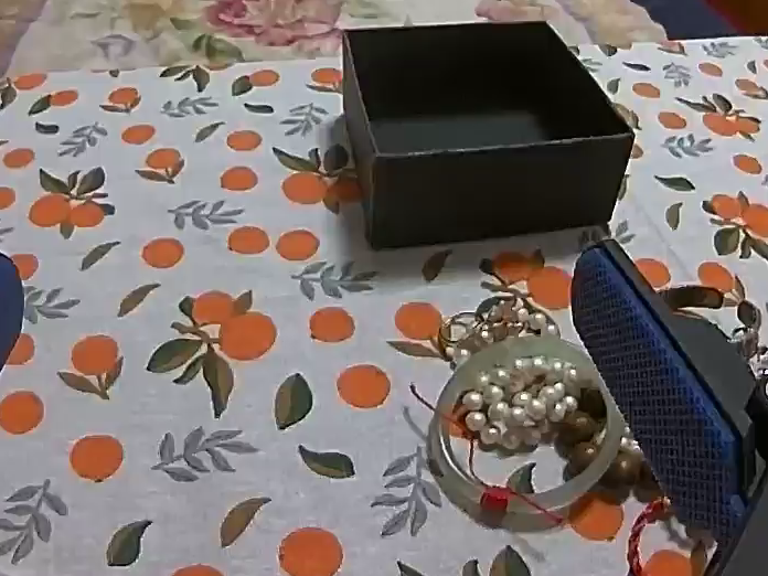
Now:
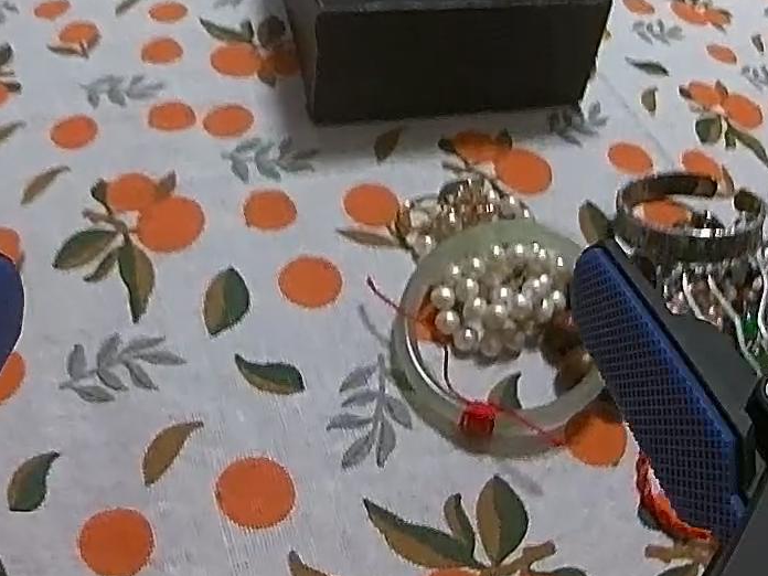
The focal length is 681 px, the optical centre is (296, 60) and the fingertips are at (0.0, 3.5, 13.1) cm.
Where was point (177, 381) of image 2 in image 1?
[250, 465]
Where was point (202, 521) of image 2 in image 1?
[266, 575]
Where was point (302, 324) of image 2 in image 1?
[355, 421]
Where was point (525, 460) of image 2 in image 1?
[534, 534]
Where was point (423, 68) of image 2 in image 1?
[467, 200]
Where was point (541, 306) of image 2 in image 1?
[554, 408]
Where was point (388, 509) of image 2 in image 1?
[417, 570]
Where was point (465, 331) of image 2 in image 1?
[490, 429]
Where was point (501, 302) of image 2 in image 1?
[521, 405]
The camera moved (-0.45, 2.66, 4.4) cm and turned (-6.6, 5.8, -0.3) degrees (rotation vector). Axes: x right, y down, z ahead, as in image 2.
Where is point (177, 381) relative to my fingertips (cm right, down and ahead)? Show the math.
Match in image 1: (250, 465)
Lens distortion: too large to triangulate
Estimated depth: about 18.5 cm
Right of the camera: about -3.6 cm
Down from the camera: about 9.6 cm
Offset = (right, down, depth) - fingertips = (-3.6, 9.6, 18.5) - (0.0, 3.5, 13.1) = (-3.6, 6.1, 5.4) cm
Between the fingers? no
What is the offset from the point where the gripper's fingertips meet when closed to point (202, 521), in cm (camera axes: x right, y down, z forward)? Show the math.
Match in image 1: (266, 575)
Lens distortion: too large to triangulate
Estimated depth: about 14.8 cm
Right of the camera: about -2.5 cm
Down from the camera: about 12.1 cm
Offset = (right, down, depth) - fingertips = (-2.5, 12.1, 14.8) - (0.0, 3.5, 13.1) = (-2.5, 8.6, 1.7) cm
Between the fingers? no
